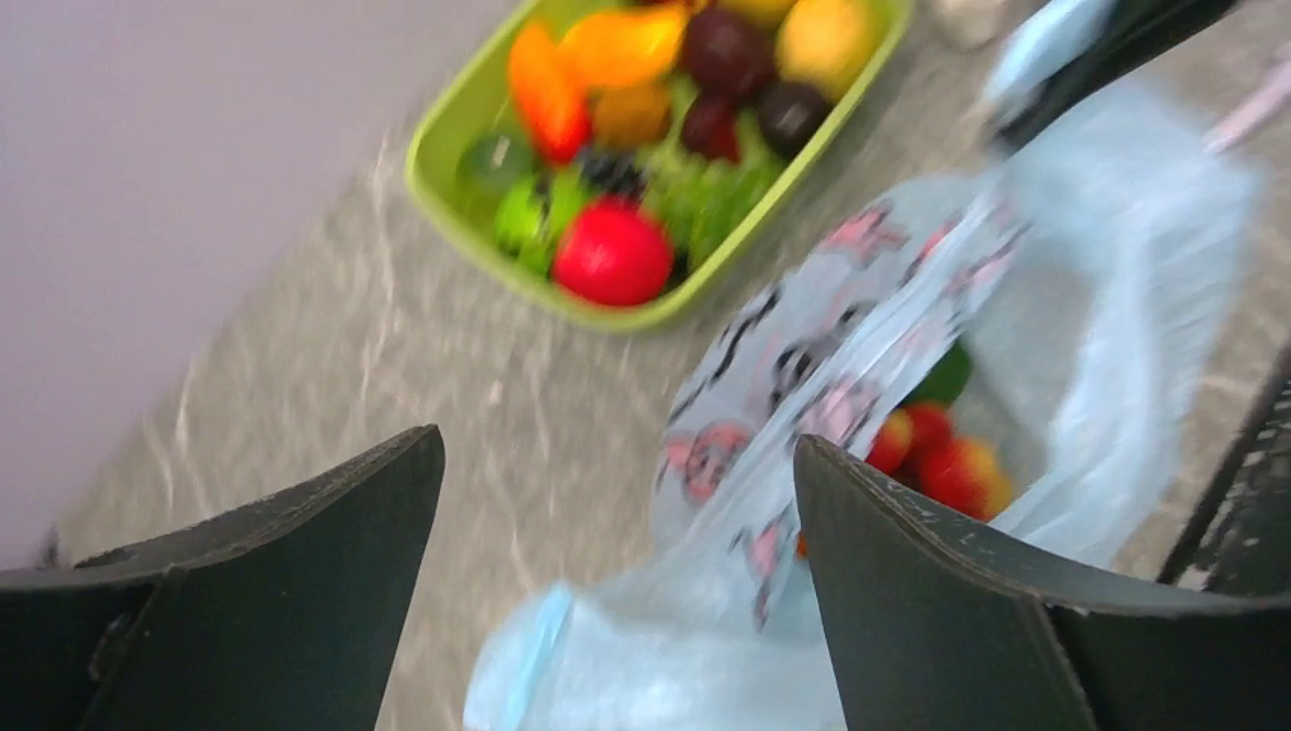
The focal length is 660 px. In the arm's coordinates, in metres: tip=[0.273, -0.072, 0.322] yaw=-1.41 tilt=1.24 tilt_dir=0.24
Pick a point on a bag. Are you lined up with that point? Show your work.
Bag: pixel (1095, 227)
Going straight down, the gripper lands at: (706, 525)
Offset right in the picture: about 0.155 m
Offset up in the picture: about 0.099 m
Picture right, in the arm's axes = (cos(yaw), sin(yaw)) = (cos(-1.41), sin(-1.41)) = (0.160, -0.987)
Picture up, in the arm's axes = (-sin(yaw), cos(yaw)) = (0.987, 0.160)
Move = offset right * picture right + offset up * picture up = 0.155 * (0.160, -0.987) + 0.099 * (0.987, 0.160) = (0.123, -0.137) m
Goal = tip + move = (0.273, -0.072) + (0.123, -0.137) = (0.396, -0.209) m
Length of the move = sqrt(0.123^2 + (-0.137)^2) = 0.184 m
Lined up (within 0.02 m)? 0.184 >= 0.02, so no
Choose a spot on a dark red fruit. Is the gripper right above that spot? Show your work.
Dark red fruit: pixel (710, 137)
Going straight down, the gripper lands at: (706, 525)
Offset right in the picture: about -0.006 m
Offset up in the picture: about 0.307 m
Picture right, in the arm's axes = (cos(yaw), sin(yaw)) = (cos(-1.41), sin(-1.41)) = (0.160, -0.987)
Picture up, in the arm's axes = (-sin(yaw), cos(yaw)) = (0.987, 0.160)
Move = offset right * picture right + offset up * picture up = -0.006 * (0.160, -0.987) + 0.307 * (0.987, 0.160) = (0.302, 0.055) m
Goal = tip + move = (0.273, -0.072) + (0.302, 0.055) = (0.575, -0.017) m
Length of the move = sqrt(0.302^2 + 0.055^2) = 0.307 m
Lined up (within 0.02 m)? 0.307 >= 0.02, so no
